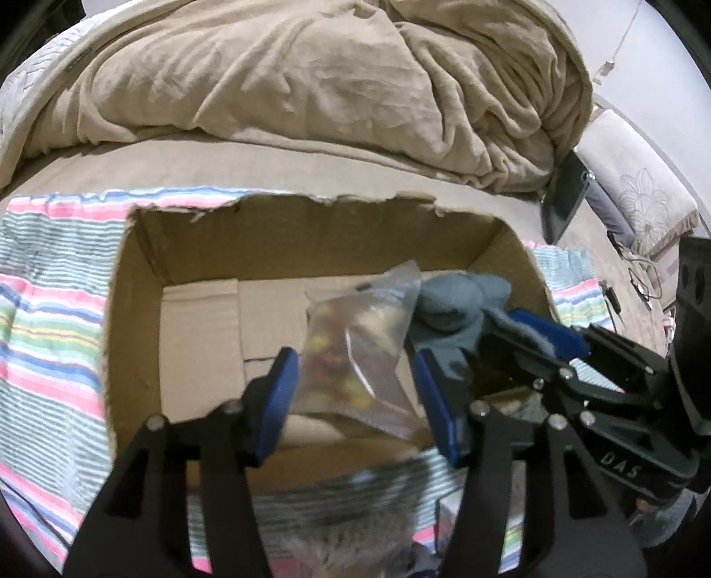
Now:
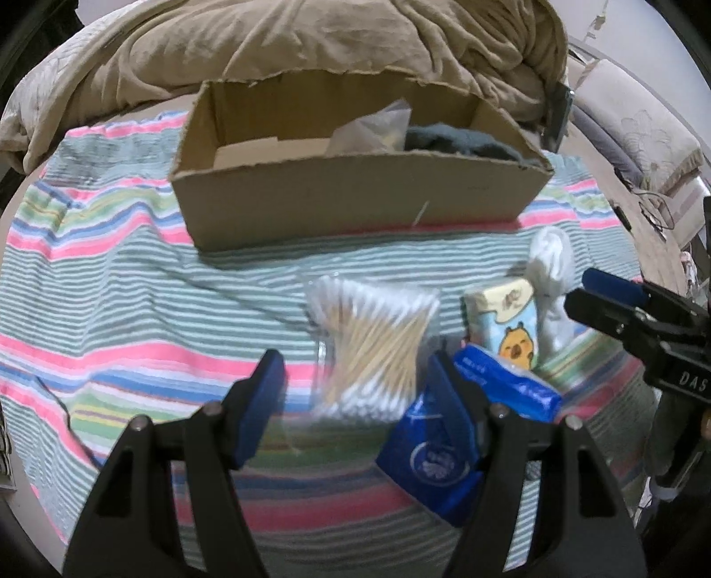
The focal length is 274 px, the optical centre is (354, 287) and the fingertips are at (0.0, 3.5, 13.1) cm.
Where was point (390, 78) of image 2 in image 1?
[400, 206]
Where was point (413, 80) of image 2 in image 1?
[430, 208]
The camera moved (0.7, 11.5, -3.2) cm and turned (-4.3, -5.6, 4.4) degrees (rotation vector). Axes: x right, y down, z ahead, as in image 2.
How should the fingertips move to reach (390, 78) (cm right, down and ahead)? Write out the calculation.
Same point in image 1: (400, 206)
Lens distortion: too large to triangulate
Estimated depth ≈ 18.0 cm
Right of the camera ≈ 3.1 cm
Down from the camera ≈ -17.7 cm
Offset = (right, down, depth) - fingertips = (3.1, -17.7, 18.0) - (0.0, 3.5, 13.1) = (3.1, -21.2, 4.9) cm
Is that point where the fingertips would close? no
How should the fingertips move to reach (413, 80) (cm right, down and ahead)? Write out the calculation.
Same point in image 1: (430, 208)
Lens distortion: too large to triangulate
Estimated depth ≈ 18.4 cm
Right of the camera ≈ 5.2 cm
Down from the camera ≈ -18.1 cm
Offset = (right, down, depth) - fingertips = (5.2, -18.1, 18.4) - (0.0, 3.5, 13.1) = (5.2, -21.6, 5.3) cm
Is that point where the fingertips would close? no
